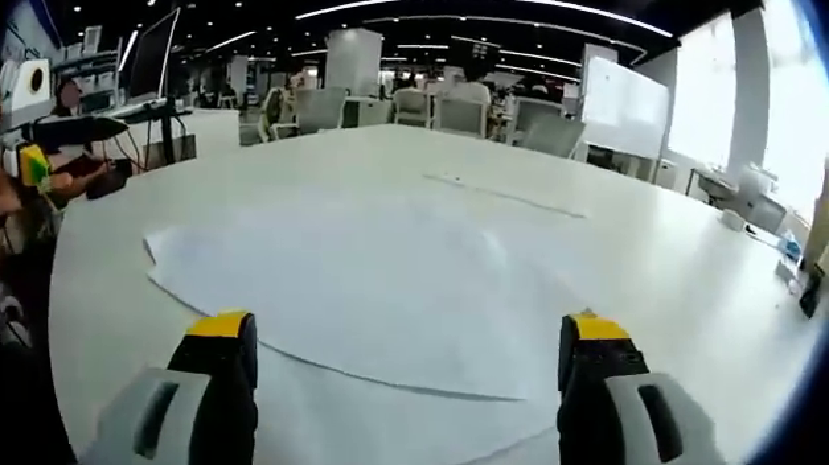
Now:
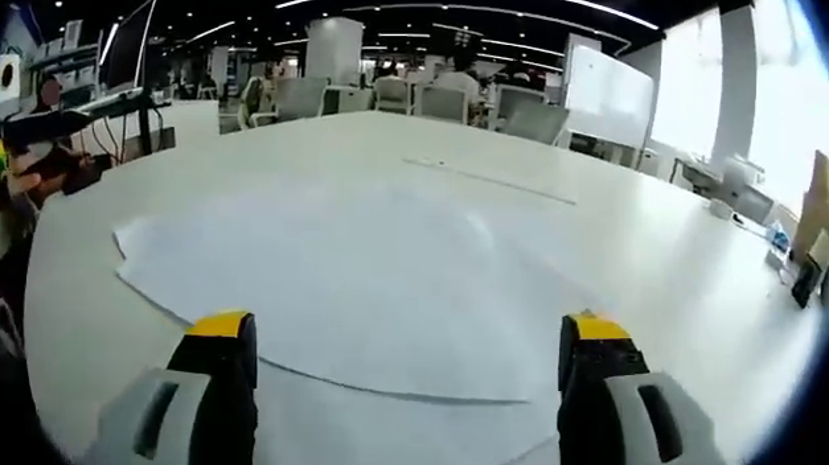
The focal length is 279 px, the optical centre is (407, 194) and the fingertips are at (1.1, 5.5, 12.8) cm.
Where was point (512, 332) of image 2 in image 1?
[516, 336]
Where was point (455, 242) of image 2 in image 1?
[468, 255]
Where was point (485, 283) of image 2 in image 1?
[495, 293]
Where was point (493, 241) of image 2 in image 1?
[506, 255]
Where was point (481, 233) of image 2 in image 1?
[494, 247]
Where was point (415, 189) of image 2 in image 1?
[430, 203]
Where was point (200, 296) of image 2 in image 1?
[228, 298]
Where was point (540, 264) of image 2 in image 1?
[550, 279]
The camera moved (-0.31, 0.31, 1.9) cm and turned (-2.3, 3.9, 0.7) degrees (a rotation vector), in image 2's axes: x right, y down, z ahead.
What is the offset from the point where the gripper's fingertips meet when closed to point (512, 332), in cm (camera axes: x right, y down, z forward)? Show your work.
In image 1: (516, 336)
Lens distortion: too large to triangulate
Depth ≈ 14.6 cm
Right of the camera ≈ 6.4 cm
Down from the camera ≈ 8.4 cm
From the fingertips = (right, down, depth) - fingertips = (6.4, 8.4, 14.6) - (1.1, 5.5, 12.8) = (5.3, 2.9, 1.8) cm
Is that point where the fingertips would close? no
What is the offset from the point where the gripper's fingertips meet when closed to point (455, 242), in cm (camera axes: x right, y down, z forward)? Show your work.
In image 1: (468, 255)
Lens distortion: small
With the camera's turn undone = (468, 255) rotated by (2.3, -3.9, -0.7) degrees = (449, 242)
Disparity in x = 449 - 455 = -6 px, too small to triangulate
Depth ≈ 24.2 cm
Right of the camera = (x - centre x) · depth / focal length = (455 - 407) · 24.2 / 279 = 4.2 cm
Down from the camera = (y - centre y) · depth / focal length = (242 - 194) · 24.2 / 279 = 4.2 cm
From the fingertips = (right, down, depth) - fingertips = (4.2, 4.2, 24.2) - (1.1, 5.5, 12.8) = (3.1, -1.3, 11.4) cm
Is that point where the fingertips would close? no
